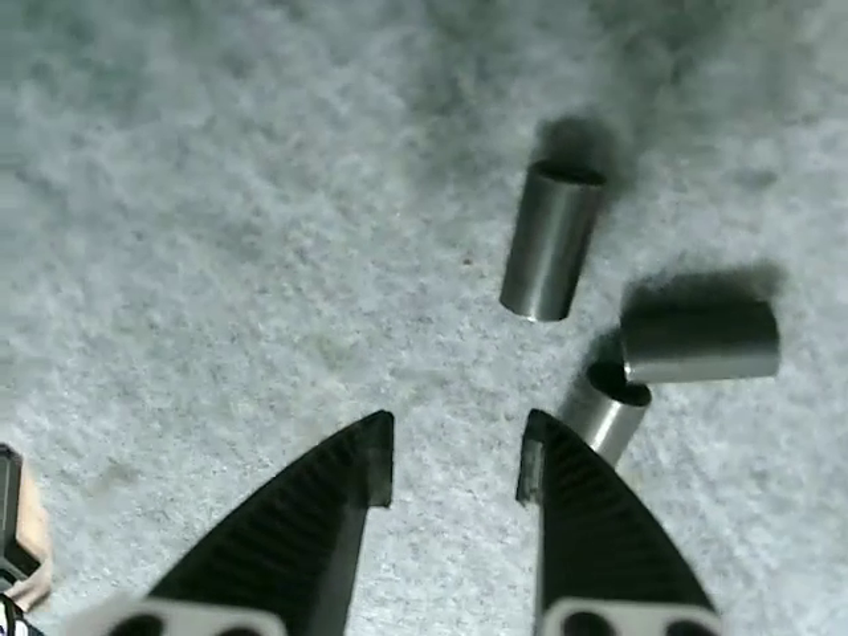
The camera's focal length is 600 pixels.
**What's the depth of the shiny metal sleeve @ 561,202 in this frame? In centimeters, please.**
The camera is 12.8 cm from the shiny metal sleeve @ 561,202.

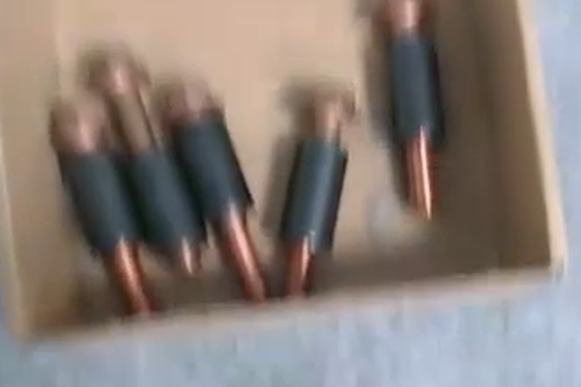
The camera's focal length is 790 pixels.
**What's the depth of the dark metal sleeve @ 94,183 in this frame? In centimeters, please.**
The camera is 24.5 cm from the dark metal sleeve @ 94,183.

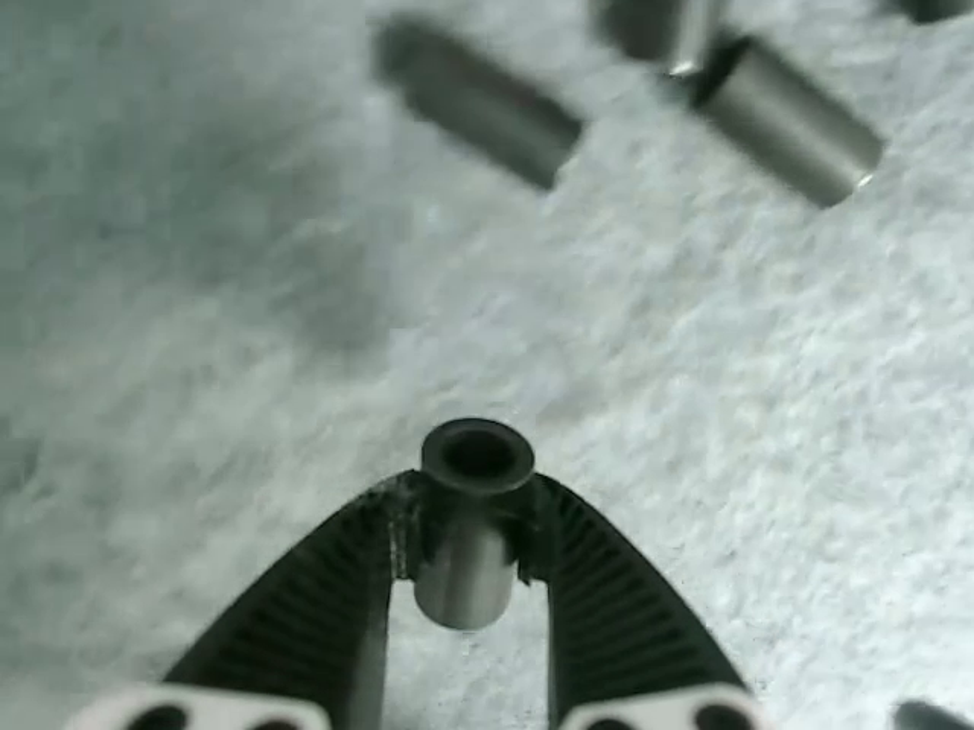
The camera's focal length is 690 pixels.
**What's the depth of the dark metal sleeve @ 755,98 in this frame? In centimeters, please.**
The camera is 12.5 cm from the dark metal sleeve @ 755,98.

